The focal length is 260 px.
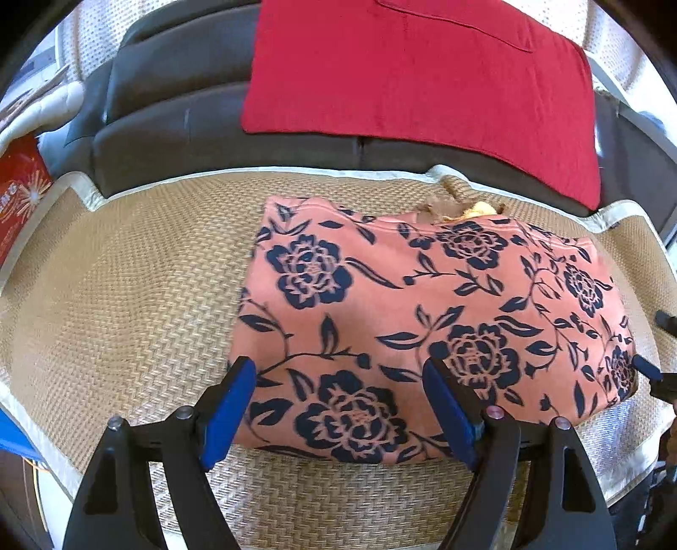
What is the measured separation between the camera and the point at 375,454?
0.438 ft

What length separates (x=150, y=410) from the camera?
15.7 cm

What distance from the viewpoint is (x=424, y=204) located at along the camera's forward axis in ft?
0.937

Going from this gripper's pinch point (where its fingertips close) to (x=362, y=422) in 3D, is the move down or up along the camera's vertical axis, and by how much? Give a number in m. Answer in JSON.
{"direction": "down", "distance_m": 0.048}

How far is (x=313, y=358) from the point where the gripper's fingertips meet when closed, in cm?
3.7

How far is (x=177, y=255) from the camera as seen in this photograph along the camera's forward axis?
0.255 meters

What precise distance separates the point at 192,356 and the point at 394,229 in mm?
220

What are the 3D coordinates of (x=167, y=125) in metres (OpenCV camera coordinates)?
(-0.302, -0.290, 0.320)

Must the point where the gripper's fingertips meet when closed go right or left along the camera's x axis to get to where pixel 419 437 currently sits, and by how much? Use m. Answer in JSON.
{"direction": "right", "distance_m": 0.051}

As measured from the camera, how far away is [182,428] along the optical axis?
0.200 ft

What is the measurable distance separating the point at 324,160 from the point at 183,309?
0.305 metres

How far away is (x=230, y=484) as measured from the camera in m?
0.131

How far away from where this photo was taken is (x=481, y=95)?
0.309 m

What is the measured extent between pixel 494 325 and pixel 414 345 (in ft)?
0.213

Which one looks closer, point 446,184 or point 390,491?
point 390,491

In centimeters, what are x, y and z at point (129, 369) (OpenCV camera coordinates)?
(-19.7, 7.7, 17.8)

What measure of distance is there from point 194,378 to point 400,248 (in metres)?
0.209

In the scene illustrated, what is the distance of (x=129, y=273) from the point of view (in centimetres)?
24.7

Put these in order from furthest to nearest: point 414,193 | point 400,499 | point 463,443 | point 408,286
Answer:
point 414,193 > point 408,286 > point 400,499 > point 463,443

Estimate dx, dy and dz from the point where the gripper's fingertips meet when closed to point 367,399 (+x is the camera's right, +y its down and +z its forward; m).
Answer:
(0.019, 0.035, 0.020)

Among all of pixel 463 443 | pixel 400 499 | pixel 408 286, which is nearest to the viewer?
pixel 463 443

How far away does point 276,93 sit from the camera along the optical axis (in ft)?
1.047

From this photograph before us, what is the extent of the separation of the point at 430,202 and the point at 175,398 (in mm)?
323

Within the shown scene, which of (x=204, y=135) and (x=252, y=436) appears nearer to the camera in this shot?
(x=252, y=436)

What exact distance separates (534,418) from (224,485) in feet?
0.714

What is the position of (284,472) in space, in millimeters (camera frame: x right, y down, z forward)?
(-36, 126, 141)

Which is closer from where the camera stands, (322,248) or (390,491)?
(390,491)
